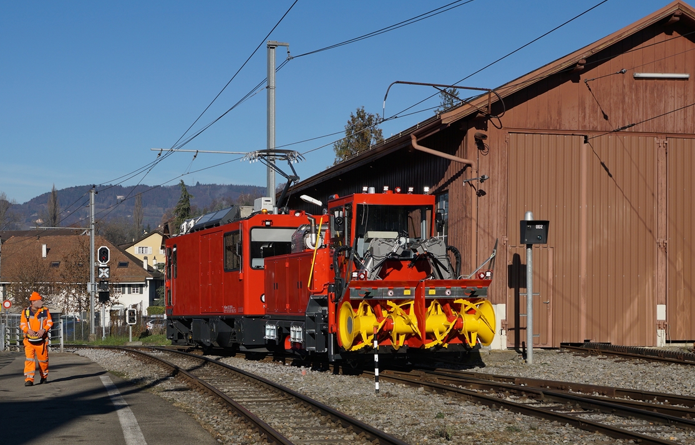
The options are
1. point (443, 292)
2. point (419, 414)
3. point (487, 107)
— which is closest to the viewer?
point (419, 414)

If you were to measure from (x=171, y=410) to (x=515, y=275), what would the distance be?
10.8 m

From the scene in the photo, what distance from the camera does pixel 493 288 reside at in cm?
1969

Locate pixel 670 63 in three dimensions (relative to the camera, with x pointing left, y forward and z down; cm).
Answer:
(-883, 2124, -434)

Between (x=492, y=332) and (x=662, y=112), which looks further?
(x=662, y=112)

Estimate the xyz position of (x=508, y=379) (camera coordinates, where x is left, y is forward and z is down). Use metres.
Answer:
(-2.83, 13.56, 2.74)

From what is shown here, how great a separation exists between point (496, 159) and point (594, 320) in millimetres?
4973

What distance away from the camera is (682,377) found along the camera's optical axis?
47.9ft

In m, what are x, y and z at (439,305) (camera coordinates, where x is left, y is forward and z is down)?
(-1.64, 13.76, 1.47)

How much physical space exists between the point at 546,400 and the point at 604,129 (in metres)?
11.2

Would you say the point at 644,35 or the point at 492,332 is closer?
the point at 492,332

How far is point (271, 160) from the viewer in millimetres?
24997

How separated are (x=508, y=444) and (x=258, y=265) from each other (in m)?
10.7

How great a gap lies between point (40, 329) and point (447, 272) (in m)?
7.78

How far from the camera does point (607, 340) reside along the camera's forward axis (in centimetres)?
2033

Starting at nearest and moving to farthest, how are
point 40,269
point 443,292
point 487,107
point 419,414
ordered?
point 419,414, point 443,292, point 487,107, point 40,269

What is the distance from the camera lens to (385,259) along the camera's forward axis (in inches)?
558

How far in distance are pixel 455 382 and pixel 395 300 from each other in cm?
179

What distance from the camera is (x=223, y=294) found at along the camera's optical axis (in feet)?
64.3

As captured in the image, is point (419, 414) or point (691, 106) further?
point (691, 106)

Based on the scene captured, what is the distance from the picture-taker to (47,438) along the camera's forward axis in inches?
358

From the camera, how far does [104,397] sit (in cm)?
1302

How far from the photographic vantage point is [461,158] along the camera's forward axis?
19.8 m
